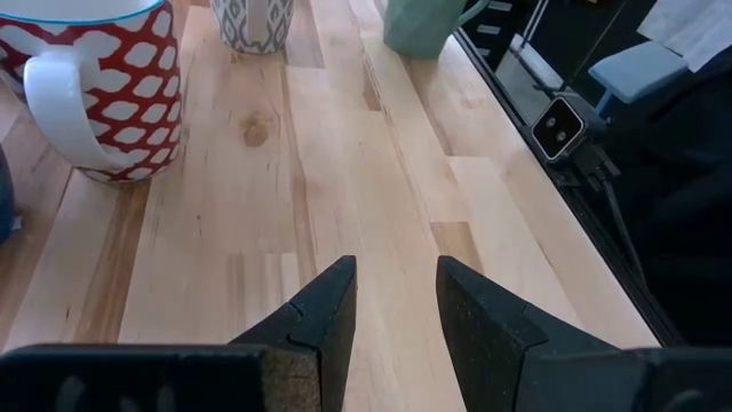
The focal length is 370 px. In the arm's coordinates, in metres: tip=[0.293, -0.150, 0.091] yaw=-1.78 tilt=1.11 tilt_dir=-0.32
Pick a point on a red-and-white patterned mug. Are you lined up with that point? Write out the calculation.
Red-and-white patterned mug: pixel (89, 66)
Spot straight below the gripper: (346, 384)
Error right in the picture ≈ -0.133 m
Error up in the picture ≈ 0.093 m
Picture right, in the arm's axes = (cos(yaw), sin(yaw)) = (cos(-1.78), sin(-1.78)) = (-0.208, -0.978)
Picture up, in the arm's axes = (-sin(yaw), cos(yaw)) = (0.978, -0.208)
Move = error right × picture right + error up × picture up = -0.133 × (-0.208, -0.978) + 0.093 × (0.978, -0.208) = (0.119, 0.111) m
New position = tip + move = (0.293, -0.150) + (0.119, 0.111) = (0.412, -0.039) m
Distance to move = √(0.119² + 0.111²) = 0.163 m
Lined up (within 0.02 m)? 0.163 ≥ 0.02, so no
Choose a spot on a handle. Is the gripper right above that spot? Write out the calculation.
Handle: pixel (52, 78)
Spot straight below the gripper: (346, 384)
Error right in the picture ≈ -0.136 m
Error up in the picture ≈ 0.074 m
Picture right, in the arm's axes = (cos(yaw), sin(yaw)) = (cos(-1.78), sin(-1.78)) = (-0.208, -0.978)
Picture up, in the arm's axes = (-sin(yaw), cos(yaw)) = (0.978, -0.208)
Move = error right × picture right + error up × picture up = -0.136 × (-0.208, -0.978) + 0.074 × (0.978, -0.208) = (0.101, 0.118) m
New position = tip + move = (0.293, -0.150) + (0.101, 0.118) = (0.394, -0.032) m
Distance to move = √(0.101² + 0.118²) = 0.155 m
Lined up (within 0.02 m)? 0.155 ≥ 0.02, so no
